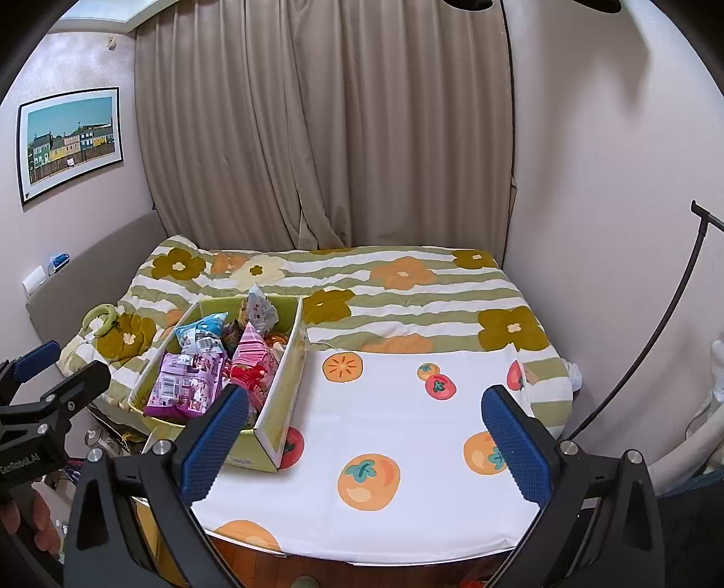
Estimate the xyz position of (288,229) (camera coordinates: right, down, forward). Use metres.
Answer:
(-0.413, -0.447, 1.481)

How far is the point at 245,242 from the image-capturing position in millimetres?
1585

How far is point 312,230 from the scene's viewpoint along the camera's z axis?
1477 millimetres

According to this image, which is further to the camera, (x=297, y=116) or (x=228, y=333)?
(x=297, y=116)

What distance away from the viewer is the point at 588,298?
0.728 meters

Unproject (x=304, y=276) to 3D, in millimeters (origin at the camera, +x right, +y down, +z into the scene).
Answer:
(-264, -146, 1251)

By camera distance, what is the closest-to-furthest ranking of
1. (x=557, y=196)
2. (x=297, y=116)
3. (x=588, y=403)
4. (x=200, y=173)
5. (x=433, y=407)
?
(x=433, y=407) < (x=588, y=403) < (x=557, y=196) < (x=297, y=116) < (x=200, y=173)

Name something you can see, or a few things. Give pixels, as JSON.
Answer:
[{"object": "black stand pole", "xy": [656, 335]}]

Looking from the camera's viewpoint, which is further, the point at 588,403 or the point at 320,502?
the point at 588,403

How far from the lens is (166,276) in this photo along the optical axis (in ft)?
3.567

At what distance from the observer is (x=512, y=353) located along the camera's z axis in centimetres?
51.0

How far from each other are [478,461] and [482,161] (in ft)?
4.572

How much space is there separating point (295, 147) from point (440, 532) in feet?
4.918

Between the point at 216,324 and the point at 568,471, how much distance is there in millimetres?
498

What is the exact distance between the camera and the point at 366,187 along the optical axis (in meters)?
1.364

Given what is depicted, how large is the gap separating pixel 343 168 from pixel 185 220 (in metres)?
1.034

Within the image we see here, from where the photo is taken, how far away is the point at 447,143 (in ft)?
3.946

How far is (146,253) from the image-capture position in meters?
1.197
